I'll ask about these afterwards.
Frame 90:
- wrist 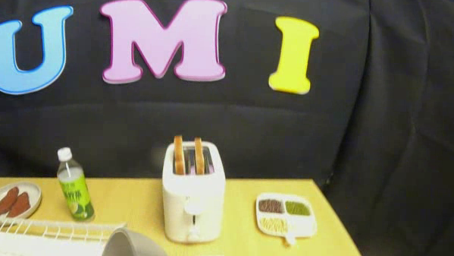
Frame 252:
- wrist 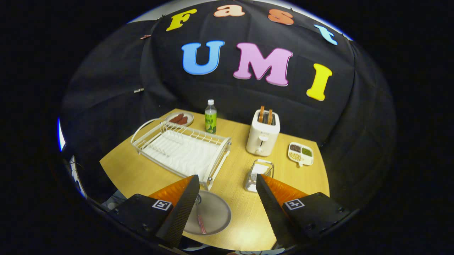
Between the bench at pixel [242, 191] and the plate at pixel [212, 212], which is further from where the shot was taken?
The farther one is the bench.

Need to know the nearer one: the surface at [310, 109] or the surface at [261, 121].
Should be the surface at [261, 121].

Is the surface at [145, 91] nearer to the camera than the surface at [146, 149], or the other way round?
Should be the surface at [146, 149].

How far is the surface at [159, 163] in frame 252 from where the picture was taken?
Depth: 40.8 centimetres.

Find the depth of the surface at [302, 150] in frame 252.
Maybe 53.6 centimetres.

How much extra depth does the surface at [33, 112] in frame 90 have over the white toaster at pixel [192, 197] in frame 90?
Roughly 19.1 centimetres.

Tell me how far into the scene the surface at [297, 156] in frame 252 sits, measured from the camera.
About 49.9 centimetres.

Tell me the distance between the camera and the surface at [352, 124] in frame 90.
Approximately 92.5 centimetres.

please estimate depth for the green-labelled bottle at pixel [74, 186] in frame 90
44.4 centimetres from the camera.

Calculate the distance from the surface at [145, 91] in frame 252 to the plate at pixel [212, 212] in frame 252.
The distance is about 115.2 centimetres.

